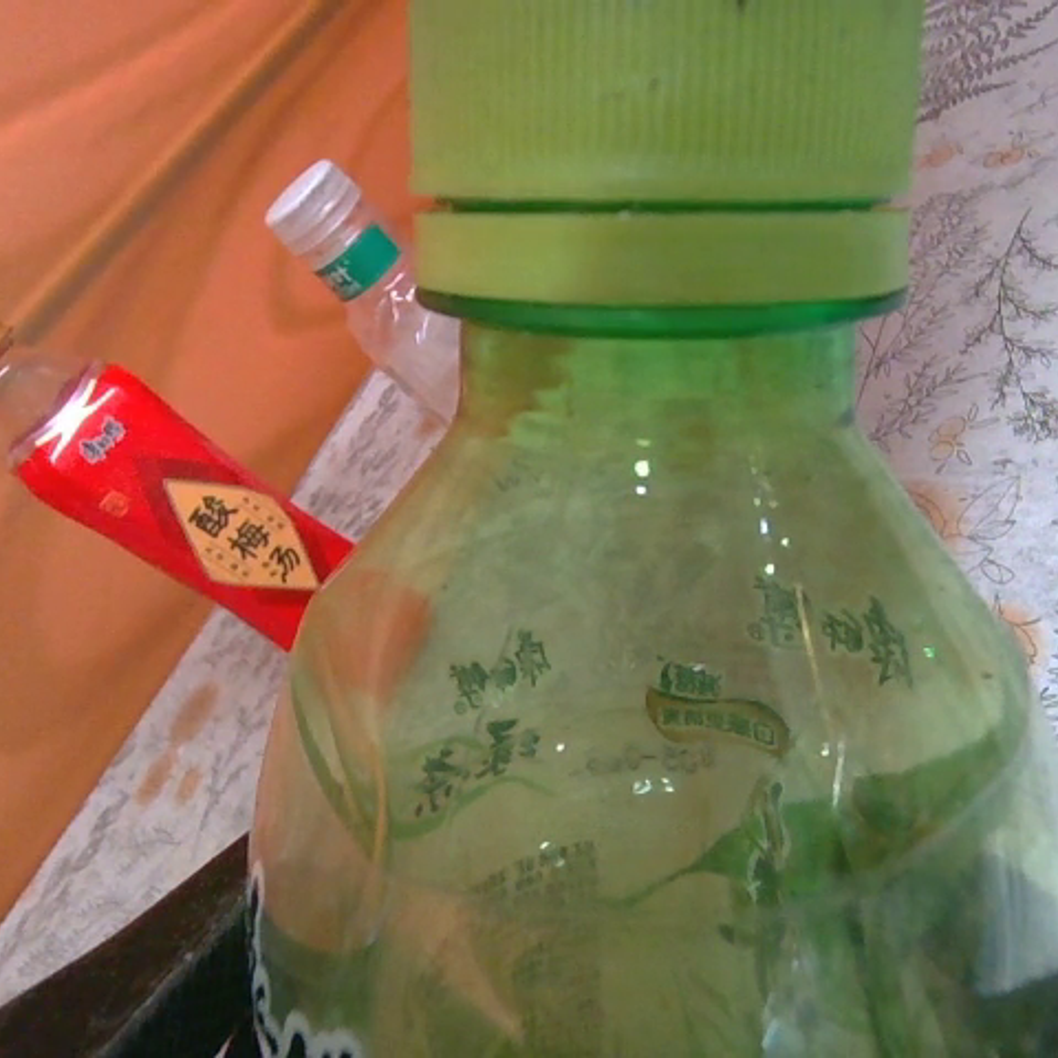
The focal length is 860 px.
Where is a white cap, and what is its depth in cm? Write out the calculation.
Location: (318, 199)
Endpoints: (282, 239), (345, 175)
Apparent size = √((345 − 282)² + (239 − 175)²) = 90 px
Real size ≈ 3.8 cm
Depth = focal length × real size / apparent size = 860 × 3.8 / 90 = 36.3 cm
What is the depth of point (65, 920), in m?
0.444
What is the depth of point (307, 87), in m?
0.654
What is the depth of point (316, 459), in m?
0.618
